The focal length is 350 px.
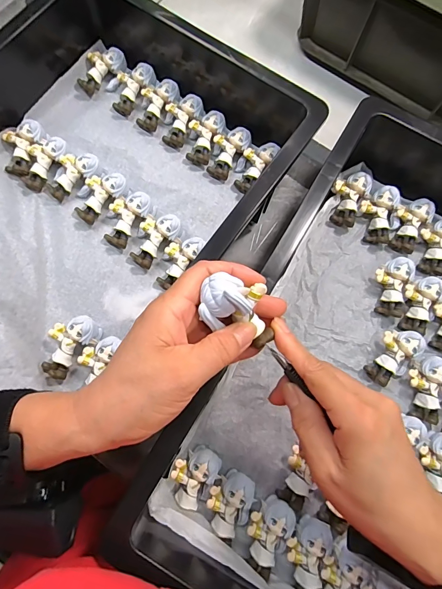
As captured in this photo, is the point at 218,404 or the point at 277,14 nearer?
the point at 218,404

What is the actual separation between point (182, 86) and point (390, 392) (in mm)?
406

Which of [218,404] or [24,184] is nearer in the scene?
[218,404]

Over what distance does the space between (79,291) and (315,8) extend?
16.68 inches

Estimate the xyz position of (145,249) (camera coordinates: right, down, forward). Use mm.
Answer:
(-78, -46, 364)

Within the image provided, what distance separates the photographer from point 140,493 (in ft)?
0.823

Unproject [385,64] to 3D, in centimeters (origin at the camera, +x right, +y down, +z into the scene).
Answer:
(20.1, -28.2, 43.3)

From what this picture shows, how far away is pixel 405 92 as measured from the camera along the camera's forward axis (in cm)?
44.7

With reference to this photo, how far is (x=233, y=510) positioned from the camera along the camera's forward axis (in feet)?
1.011

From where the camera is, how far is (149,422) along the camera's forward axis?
0.184 metres

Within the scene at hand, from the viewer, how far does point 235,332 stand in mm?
216

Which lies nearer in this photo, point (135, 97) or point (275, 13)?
point (135, 97)

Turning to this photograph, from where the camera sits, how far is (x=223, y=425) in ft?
1.128

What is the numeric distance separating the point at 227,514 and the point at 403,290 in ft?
0.906

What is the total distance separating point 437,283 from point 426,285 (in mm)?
10

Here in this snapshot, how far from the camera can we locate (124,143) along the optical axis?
40.3 cm

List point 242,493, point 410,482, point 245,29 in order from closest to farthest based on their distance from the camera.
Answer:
point 410,482, point 242,493, point 245,29

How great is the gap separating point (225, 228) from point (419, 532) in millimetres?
239

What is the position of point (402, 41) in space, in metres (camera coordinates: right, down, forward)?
(0.209, -0.292, 0.408)

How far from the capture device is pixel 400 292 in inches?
14.38

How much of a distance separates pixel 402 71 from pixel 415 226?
205 millimetres

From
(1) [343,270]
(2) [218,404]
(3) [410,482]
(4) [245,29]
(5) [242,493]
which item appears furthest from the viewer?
(4) [245,29]

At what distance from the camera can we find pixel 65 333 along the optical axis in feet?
1.108
